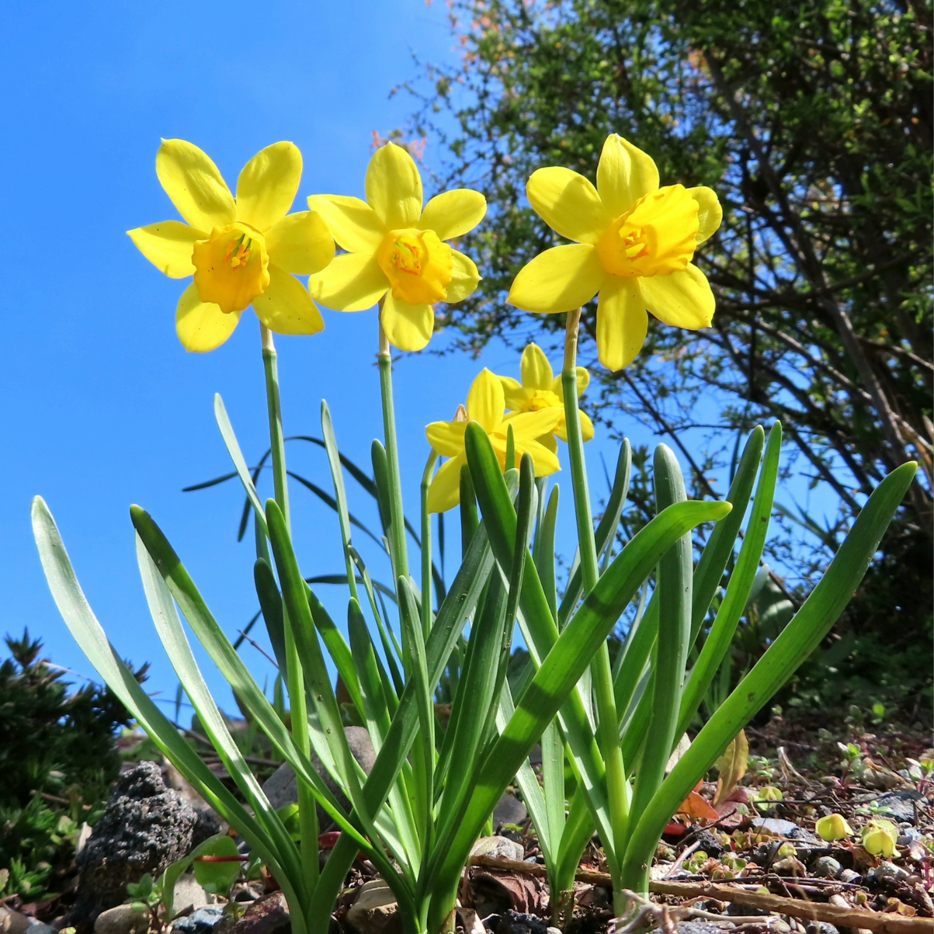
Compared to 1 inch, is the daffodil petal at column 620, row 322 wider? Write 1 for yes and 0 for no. 0
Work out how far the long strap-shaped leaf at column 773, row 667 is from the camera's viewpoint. About 13.6 inches.
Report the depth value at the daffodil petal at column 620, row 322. About 14.3 inches.
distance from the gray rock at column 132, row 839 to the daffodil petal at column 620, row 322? About 9.5 inches.
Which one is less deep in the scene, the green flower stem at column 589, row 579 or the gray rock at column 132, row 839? The green flower stem.
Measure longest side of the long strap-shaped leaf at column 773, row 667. About 5.5 inches.
